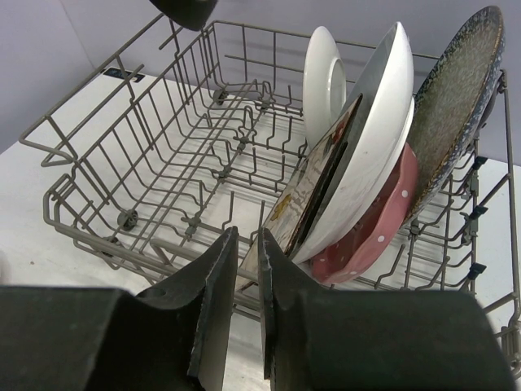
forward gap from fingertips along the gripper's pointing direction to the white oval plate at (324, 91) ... 30 centimeters
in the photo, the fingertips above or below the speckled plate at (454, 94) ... below
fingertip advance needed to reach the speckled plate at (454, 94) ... 23 centimeters
